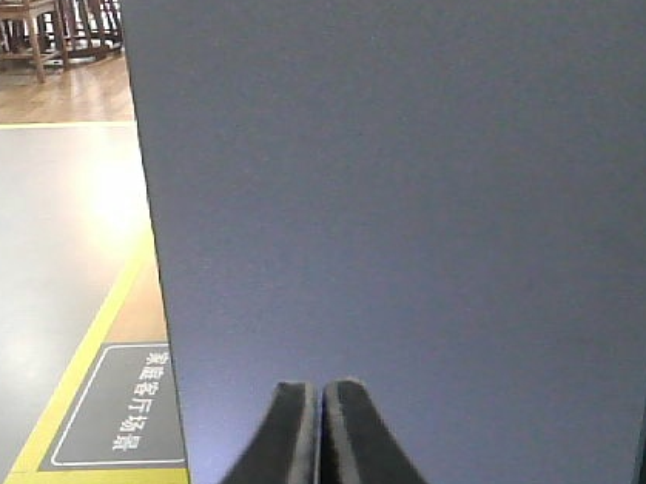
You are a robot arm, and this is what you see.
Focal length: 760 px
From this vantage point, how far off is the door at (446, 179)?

It's roughly 20.4 in from the lens.

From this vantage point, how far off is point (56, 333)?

It's roughly 79.9 in from the lens.

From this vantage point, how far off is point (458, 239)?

It's roughly 21.2 in from the lens.

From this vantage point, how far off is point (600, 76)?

It's roughly 19.1 in from the lens.

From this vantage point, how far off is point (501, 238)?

It's roughly 21.1 in from the lens.

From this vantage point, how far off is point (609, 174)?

It's roughly 20.3 in from the lens.

